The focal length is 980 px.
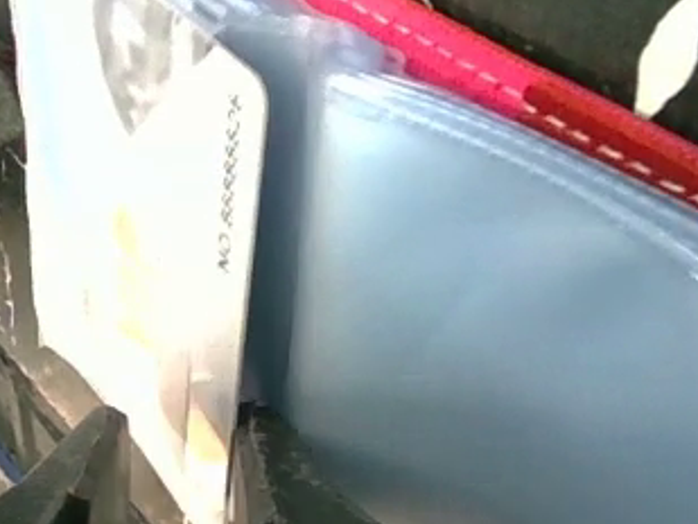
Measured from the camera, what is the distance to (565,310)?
0.09m

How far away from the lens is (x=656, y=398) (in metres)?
0.09

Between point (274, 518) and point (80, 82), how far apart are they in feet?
0.23

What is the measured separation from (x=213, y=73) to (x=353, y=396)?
41mm

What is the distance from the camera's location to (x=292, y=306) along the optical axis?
0.12 m

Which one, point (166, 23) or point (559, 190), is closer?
point (559, 190)

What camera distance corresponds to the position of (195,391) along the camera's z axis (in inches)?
5.46

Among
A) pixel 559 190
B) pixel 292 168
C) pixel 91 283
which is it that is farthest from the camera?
pixel 91 283

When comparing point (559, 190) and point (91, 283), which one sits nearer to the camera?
point (559, 190)

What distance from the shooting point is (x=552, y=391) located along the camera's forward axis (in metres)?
0.10

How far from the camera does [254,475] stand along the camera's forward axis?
0.380ft

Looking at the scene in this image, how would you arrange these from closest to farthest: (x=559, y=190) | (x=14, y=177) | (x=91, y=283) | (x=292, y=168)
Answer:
(x=559, y=190) < (x=292, y=168) < (x=91, y=283) < (x=14, y=177)

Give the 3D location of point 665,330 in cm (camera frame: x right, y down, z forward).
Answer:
(2.6, 0.6, 8.4)

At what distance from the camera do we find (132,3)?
120 millimetres

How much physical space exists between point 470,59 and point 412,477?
0.05m

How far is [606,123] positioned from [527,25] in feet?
0.04

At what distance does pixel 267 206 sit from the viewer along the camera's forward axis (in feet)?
0.38

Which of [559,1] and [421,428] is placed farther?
[421,428]

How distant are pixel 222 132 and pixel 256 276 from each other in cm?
2.0

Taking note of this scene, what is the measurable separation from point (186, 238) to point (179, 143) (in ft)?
0.04

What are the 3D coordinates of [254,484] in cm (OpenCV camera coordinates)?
(-1.1, 2.6, 11.4)

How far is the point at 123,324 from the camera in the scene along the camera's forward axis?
0.495ft

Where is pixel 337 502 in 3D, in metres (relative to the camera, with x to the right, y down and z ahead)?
(-0.001, 0.025, 0.100)
